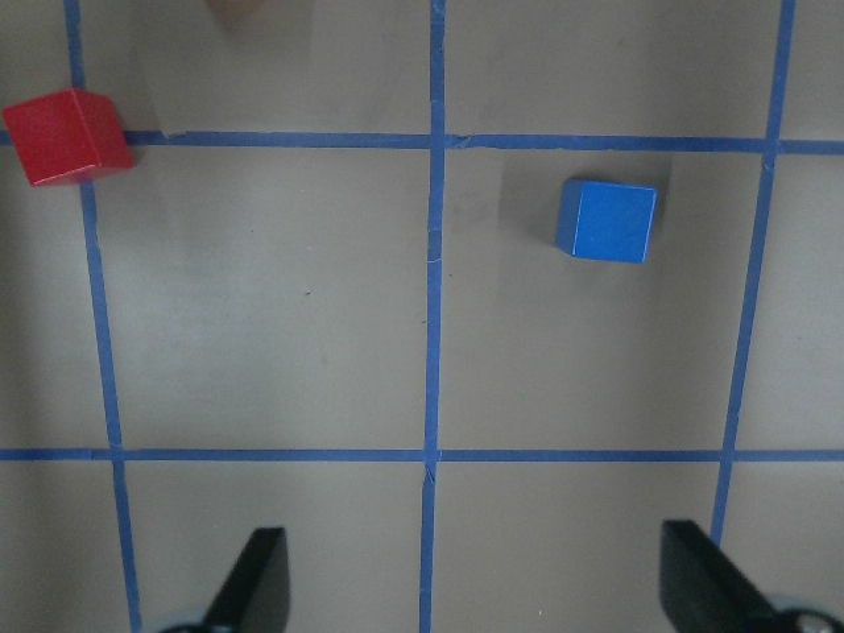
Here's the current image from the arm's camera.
> Turn this photo 90° to the right: does the blue block at (604, 216) end up below or above the red block at (66, 132)?
Below.
> For a person standing where the camera is and facing the same way, which hand, left or right, is farther from the blue block at (604, 216)?
Left.
> If the red block at (66, 132) were pushed a little toward the right edge of the frame, would it get farther from the centre?
No.
